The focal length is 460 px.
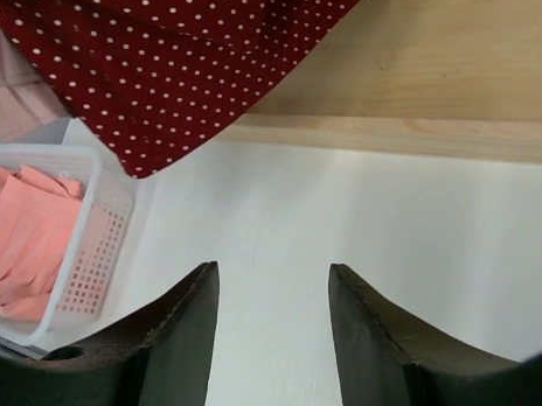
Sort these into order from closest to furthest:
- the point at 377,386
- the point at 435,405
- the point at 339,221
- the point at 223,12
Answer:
the point at 435,405 < the point at 377,386 < the point at 223,12 < the point at 339,221

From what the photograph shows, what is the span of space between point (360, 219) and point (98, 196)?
34.5 cm

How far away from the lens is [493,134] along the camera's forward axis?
0.404 meters

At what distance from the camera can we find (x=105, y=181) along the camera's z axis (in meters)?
0.611

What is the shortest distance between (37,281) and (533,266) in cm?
61.0

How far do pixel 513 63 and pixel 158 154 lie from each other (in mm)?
352

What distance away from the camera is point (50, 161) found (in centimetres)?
68.2

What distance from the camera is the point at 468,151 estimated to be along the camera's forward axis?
1.431ft

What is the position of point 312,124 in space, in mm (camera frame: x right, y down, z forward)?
(46, -88, 516)

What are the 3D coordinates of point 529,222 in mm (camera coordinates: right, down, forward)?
(231, 17, 403)

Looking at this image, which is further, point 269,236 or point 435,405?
point 269,236

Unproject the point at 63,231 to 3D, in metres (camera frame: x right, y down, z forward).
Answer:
(-0.295, 0.041, 0.648)

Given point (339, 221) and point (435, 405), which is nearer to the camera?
point (435, 405)

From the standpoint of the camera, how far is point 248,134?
0.579 metres

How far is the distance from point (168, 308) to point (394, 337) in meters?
0.050

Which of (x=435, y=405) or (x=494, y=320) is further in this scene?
(x=494, y=320)

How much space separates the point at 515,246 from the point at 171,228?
1.346 feet

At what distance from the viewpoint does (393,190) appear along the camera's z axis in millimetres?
475

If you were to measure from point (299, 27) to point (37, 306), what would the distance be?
0.500 m

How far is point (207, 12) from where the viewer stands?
0.320 metres

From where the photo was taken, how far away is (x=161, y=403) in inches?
3.34

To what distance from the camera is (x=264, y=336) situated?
0.497 metres

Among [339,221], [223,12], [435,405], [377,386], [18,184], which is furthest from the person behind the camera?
[18,184]
